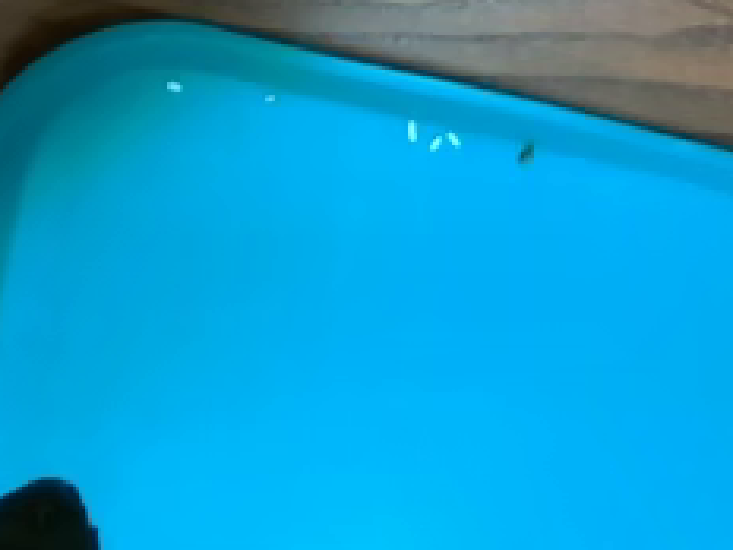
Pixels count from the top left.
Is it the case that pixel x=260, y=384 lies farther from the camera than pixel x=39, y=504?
Yes.

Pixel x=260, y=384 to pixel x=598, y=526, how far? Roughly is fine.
14 cm.

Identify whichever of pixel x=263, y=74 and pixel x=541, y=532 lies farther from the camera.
Pixel x=541, y=532.

